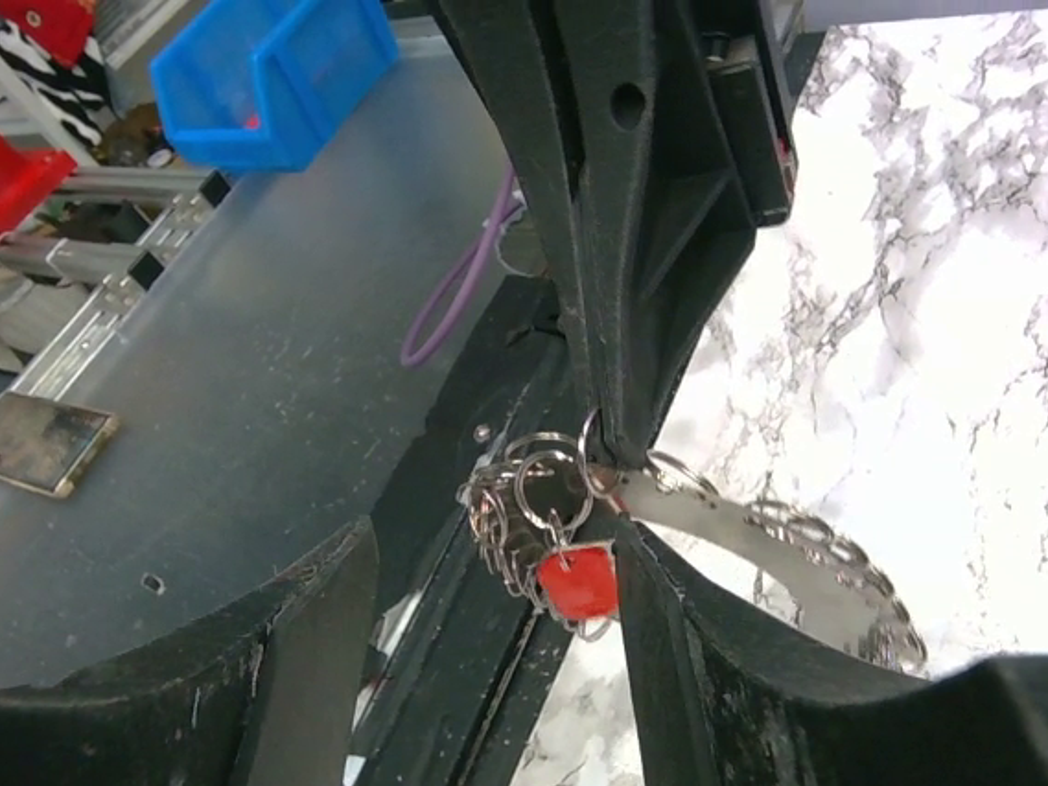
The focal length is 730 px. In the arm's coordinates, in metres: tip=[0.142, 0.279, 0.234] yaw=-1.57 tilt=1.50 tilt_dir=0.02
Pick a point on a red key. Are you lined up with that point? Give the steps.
Red key: at (575, 582)
Going straight down, the gripper lands at: (657, 766)
Offset right in the image: about 0.004 m
Offset up in the image: about 0.016 m
Image right, in the arm's axes = (cos(yaw), sin(yaw)) = (cos(-1.57), sin(-1.57)) = (0.001, -1.000)
Image up, in the arm's axes = (-sin(yaw), cos(yaw)) = (1.000, 0.001)
Move = offset right * image right + offset up * image up = 0.004 * (0.001, -1.000) + 0.016 * (1.000, 0.001) = (0.016, -0.004) m
Goal = tip + move = (0.142, 0.279) + (0.016, -0.004) = (0.158, 0.275) m
Length of the move = sqrt(0.016^2 + (-0.004)^2) = 0.016 m
Lined up (within 0.02 m)? 0.016 < 0.02, so yes
